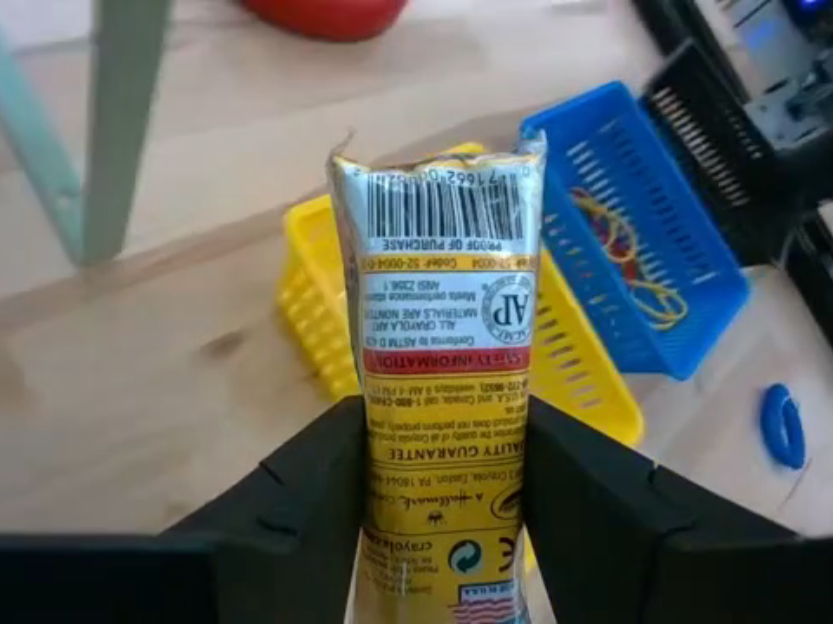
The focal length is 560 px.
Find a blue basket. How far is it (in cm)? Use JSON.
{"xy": [611, 158], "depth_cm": 35.2}
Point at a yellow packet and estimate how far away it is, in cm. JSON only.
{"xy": [438, 215], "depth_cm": 8.6}
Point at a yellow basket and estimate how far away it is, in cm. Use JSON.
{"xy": [577, 378], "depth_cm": 25.8}
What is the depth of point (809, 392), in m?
0.45
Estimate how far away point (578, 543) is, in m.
0.08
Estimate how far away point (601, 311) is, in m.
0.29
